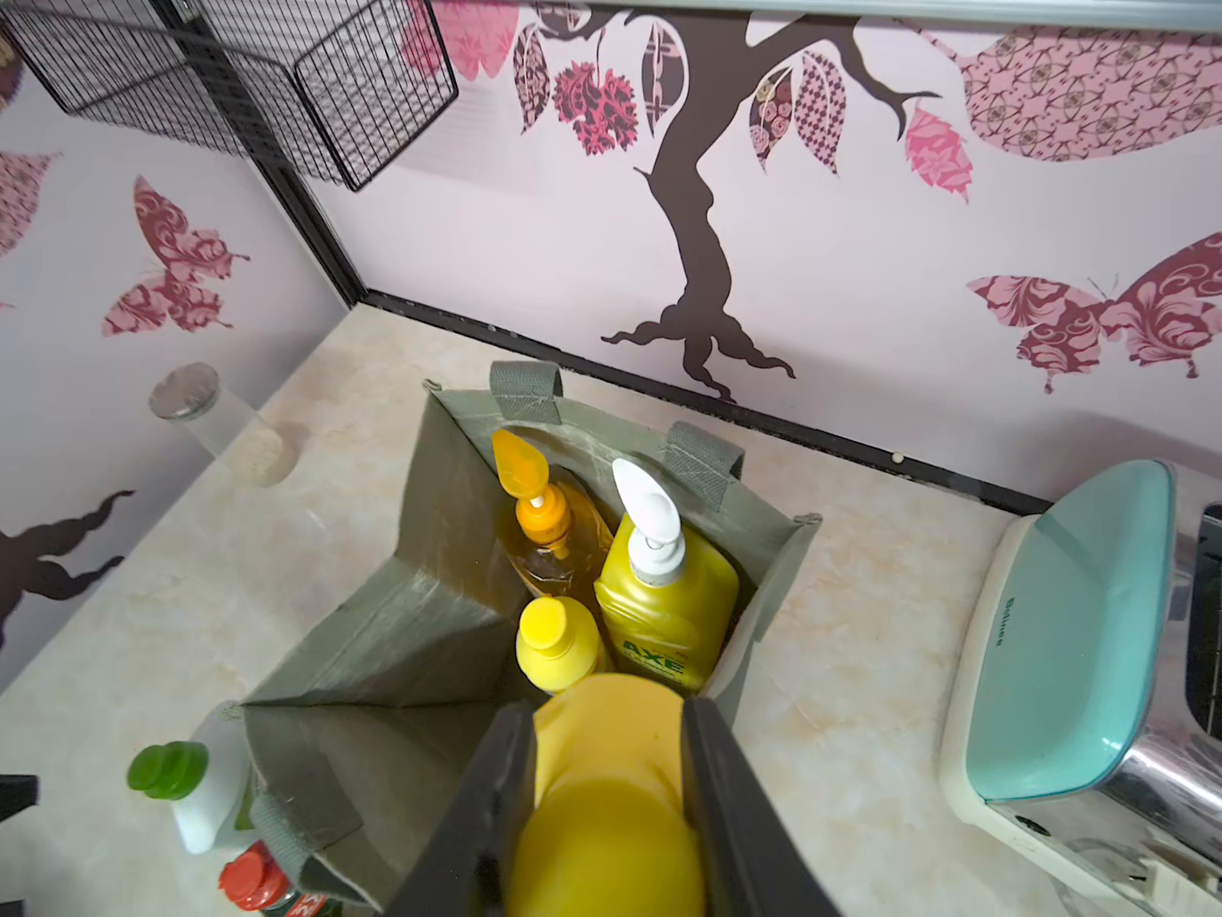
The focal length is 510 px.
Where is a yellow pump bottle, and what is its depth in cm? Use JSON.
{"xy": [666, 587], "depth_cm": 31.7}
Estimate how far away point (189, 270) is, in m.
0.648
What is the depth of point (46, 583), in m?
0.612
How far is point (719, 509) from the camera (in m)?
0.286
